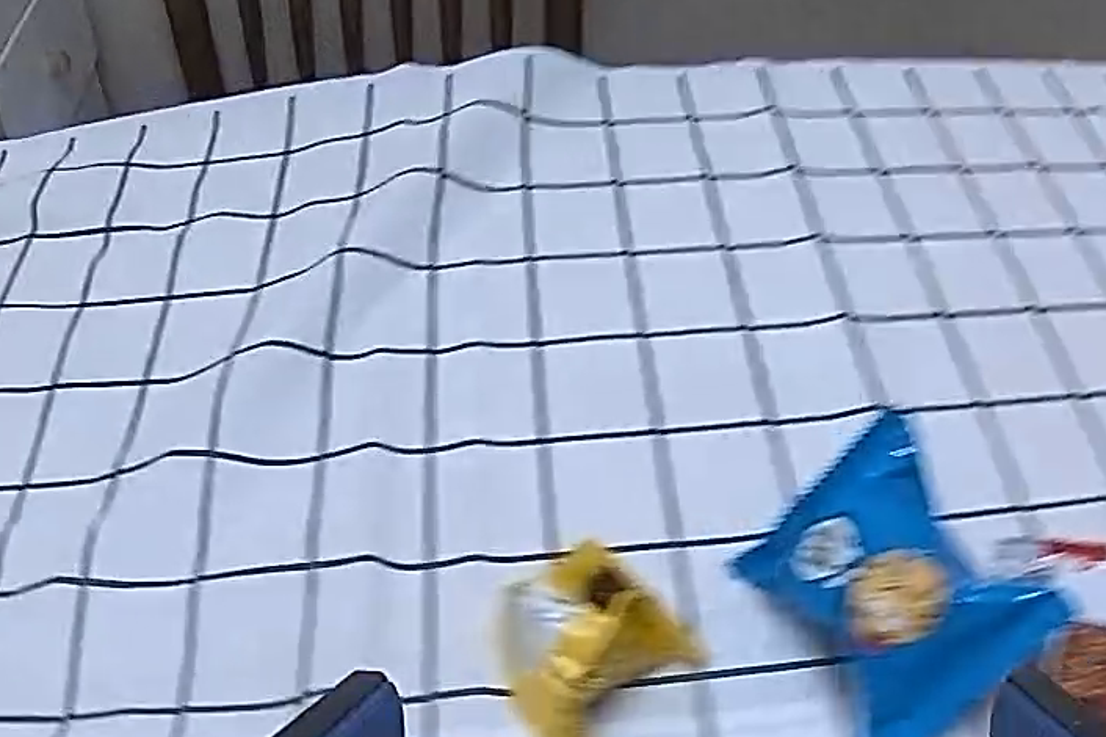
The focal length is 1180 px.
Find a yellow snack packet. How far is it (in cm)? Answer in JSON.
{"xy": [575, 628], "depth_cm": 29.2}
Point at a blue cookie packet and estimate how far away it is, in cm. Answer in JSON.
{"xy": [854, 557], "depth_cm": 31.1}
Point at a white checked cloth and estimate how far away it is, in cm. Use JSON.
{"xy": [88, 444], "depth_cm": 37.2}
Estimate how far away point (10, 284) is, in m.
0.427
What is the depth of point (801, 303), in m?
0.439
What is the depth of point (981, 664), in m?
0.298
